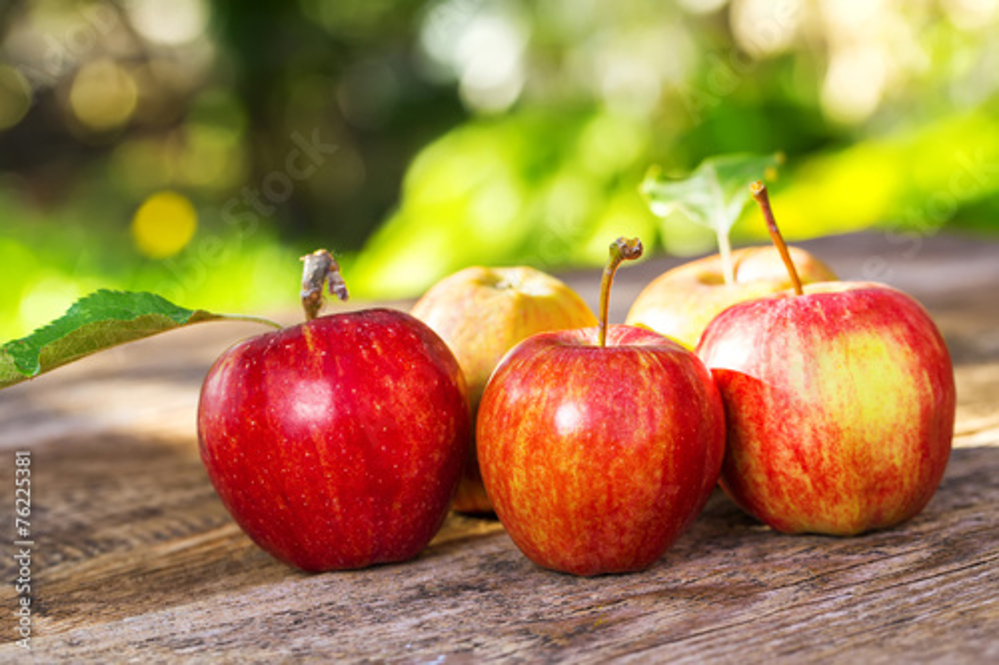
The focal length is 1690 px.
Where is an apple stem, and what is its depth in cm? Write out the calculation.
Pixel: (776, 232)
Edges: (754, 182), (802, 294)
Span in the image = sqrt((802 - 754)**2 + (294 - 182)**2) = 122 px
Physical span ~ 3.4 cm
Distance from the camera = focal length * physical span / span in the image = 1690 * 3.4 / 122 = 47.1 cm
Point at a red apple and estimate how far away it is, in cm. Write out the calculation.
Pixel: (830, 404)
Edges: (758, 184), (874, 528)
Span in the image = sqrt((874 - 758)**2 + (528 - 184)**2) = 363 px
Physical span ~ 9.9 cm
Distance from the camera = focal length * physical span / span in the image = 1690 * 9.9 / 363 = 46.1 cm
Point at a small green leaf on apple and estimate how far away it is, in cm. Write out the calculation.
Pixel: (710, 194)
Edges: (652, 210), (780, 164)
Span in the image = sqrt((780 - 652)**2 + (210 - 164)**2) = 136 px
Physical span ~ 4.4 cm
Distance from the camera = focal length * physical span / span in the image = 1690 * 4.4 / 136 = 54.7 cm
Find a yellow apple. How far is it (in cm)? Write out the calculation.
Pixel: (494, 332)
Edges: (452, 506), (512, 268)
Span in the image = sqrt((512 - 452)**2 + (506 - 268)**2) = 245 px
Physical span ~ 7.5 cm
Distance from the camera = focal length * physical span / span in the image = 1690 * 7.5 / 245 = 51.7 cm
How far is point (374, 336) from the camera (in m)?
0.462
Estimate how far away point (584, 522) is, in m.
0.442
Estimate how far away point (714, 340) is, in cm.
47.7
